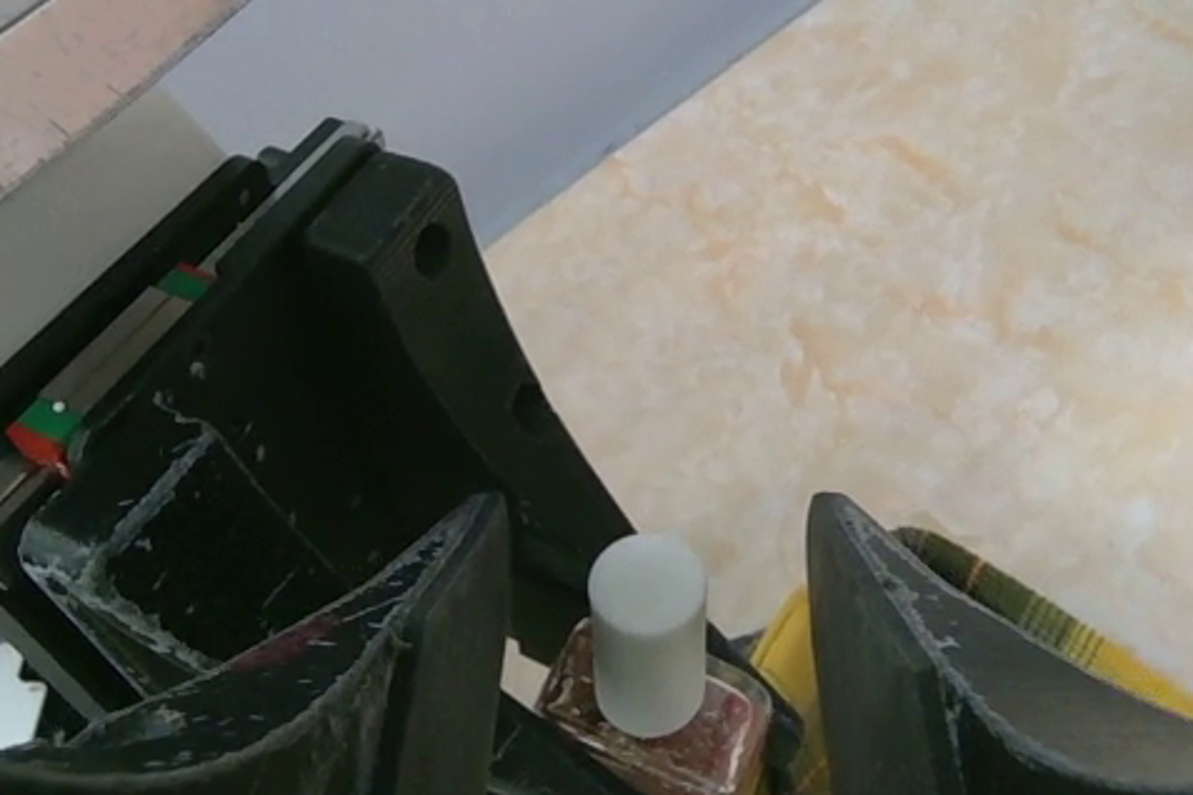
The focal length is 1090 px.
For moving the white cap located at (646, 583) to the bottle, state the direction in the image: up or down.
down

Is the width of the white cap located at (646, 583) too great for fingers that open to 2.9 centimetres? Return a boolean.
false

